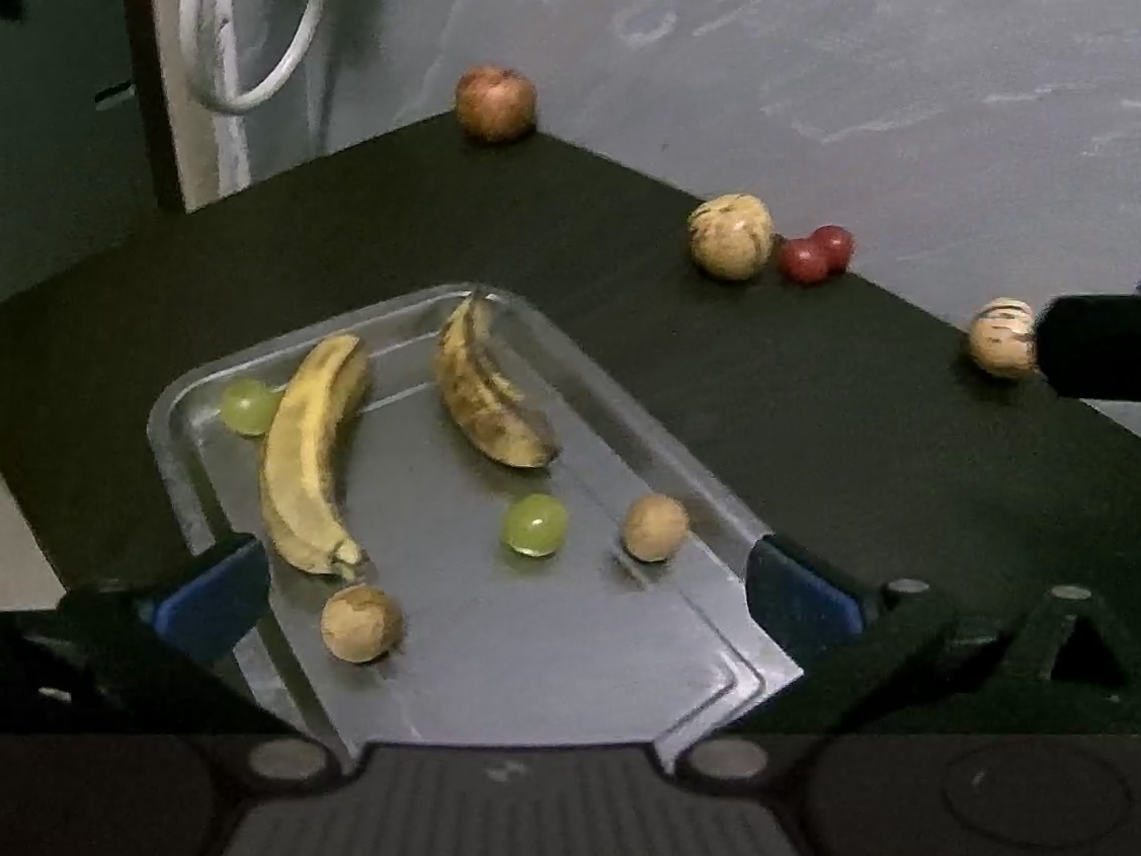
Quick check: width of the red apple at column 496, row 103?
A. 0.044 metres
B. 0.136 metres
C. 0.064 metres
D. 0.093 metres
C
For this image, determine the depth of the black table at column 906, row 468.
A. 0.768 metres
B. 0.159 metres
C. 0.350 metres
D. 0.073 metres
C
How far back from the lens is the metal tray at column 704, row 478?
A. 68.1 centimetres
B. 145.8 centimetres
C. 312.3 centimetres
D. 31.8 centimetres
D
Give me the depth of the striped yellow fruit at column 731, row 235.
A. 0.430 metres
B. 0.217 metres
A
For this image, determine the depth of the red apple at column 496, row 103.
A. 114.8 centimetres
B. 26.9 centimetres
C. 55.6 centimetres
C
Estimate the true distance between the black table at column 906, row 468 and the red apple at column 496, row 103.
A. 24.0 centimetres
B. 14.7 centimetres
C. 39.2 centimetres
C
